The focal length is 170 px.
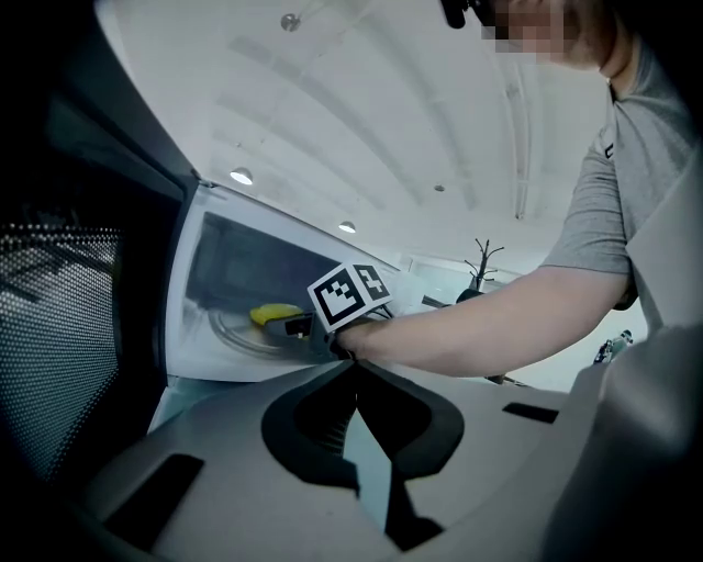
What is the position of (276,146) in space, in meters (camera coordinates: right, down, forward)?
(-1.818, -3.135, 3.066)

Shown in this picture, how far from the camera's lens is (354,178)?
3994mm

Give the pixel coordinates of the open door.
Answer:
(67,329)

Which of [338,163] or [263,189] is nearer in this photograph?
[338,163]

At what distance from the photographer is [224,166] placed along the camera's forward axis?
3.587 meters

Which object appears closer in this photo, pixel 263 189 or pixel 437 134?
pixel 437 134

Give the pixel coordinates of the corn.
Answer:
[274,313]

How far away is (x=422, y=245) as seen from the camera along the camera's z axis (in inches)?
171.97

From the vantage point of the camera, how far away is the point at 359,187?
4.315 metres

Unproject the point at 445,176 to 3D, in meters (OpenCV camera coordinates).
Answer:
(1.933, -2.195, 2.914)

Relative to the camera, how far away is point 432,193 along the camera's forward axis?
3.693 meters

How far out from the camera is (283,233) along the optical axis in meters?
0.183

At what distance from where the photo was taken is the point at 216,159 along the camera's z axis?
10.780 feet

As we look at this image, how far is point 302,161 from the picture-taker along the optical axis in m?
3.595

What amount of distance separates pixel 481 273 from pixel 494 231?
3.029 metres

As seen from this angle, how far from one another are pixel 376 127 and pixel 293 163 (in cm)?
233.8

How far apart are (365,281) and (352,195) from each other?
524.8cm

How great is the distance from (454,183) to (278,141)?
4015mm

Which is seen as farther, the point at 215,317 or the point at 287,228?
the point at 215,317
